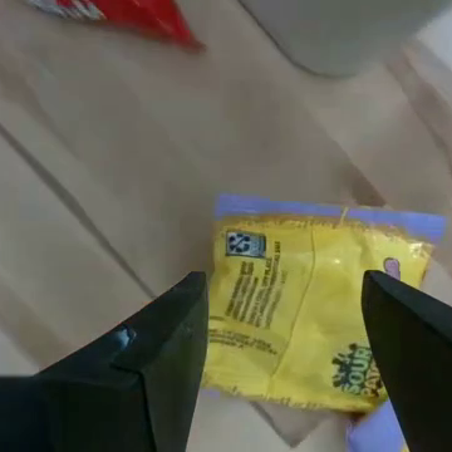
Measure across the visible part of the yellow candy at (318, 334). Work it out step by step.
Actual span ≈ 7.2 cm
Edge pixels: (312, 409), (330, 206)
Span in the image = √((330 - 312)² + (409 - 206)²) = 204 px
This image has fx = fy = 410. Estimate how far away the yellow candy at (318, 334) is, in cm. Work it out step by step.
Distance from the camera = focal length × actual span / span in the image = 410 × 7.2 / 204 = 14.5 cm
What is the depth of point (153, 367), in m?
0.060
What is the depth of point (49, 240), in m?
0.139
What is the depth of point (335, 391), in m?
0.143
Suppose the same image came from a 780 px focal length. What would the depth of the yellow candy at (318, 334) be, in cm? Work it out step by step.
Distance from the camera = focal length × actual span / span in the image = 780 × 7.2 / 204 = 27.5 cm
